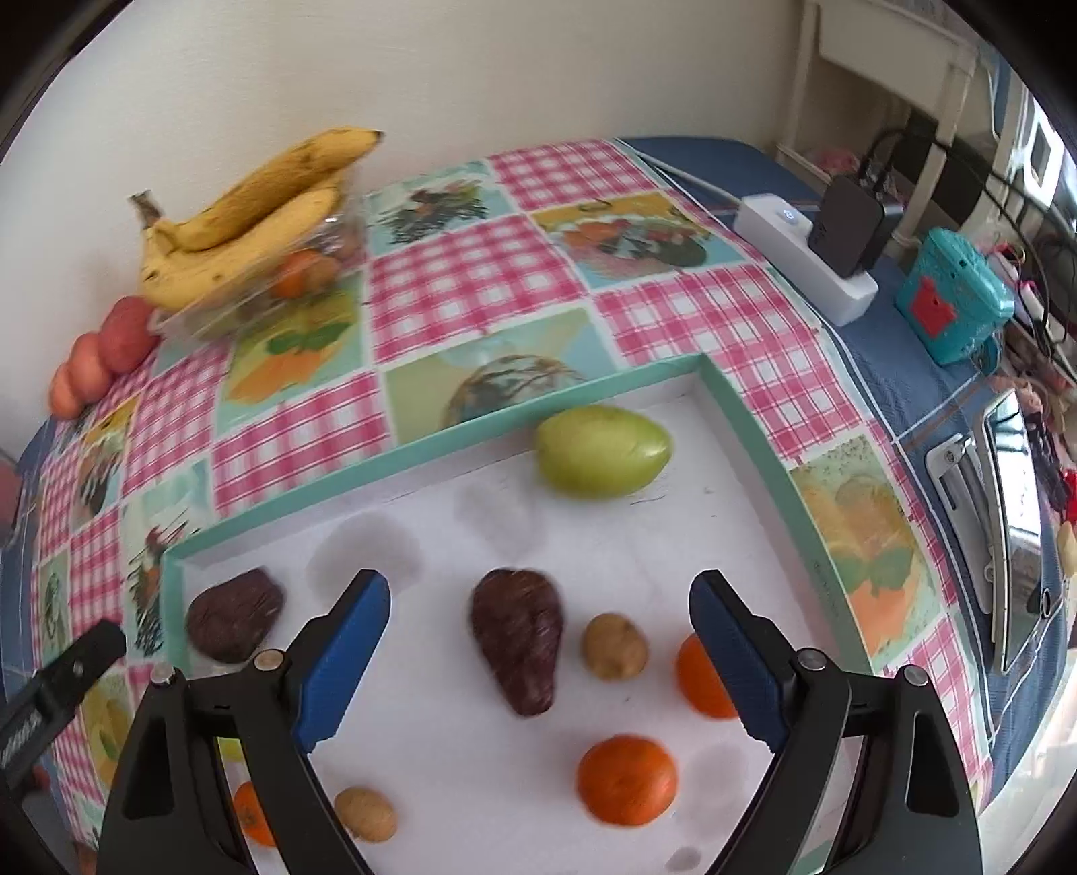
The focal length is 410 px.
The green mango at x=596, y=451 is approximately 0.03 m in width.
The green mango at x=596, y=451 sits 0.15 m from the camera.
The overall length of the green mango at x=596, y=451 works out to 0.05 m.
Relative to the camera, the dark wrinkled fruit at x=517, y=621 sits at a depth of 0.12 m.
